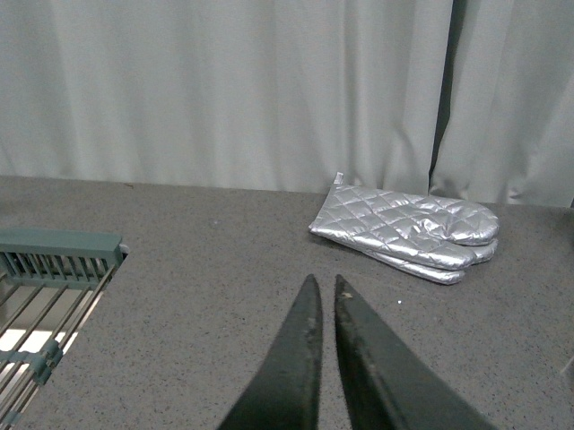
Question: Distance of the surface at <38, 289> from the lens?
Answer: About 489 millimeters.

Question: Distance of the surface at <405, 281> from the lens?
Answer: About 480 millimeters.

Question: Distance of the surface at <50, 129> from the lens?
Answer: About 638 millimeters.

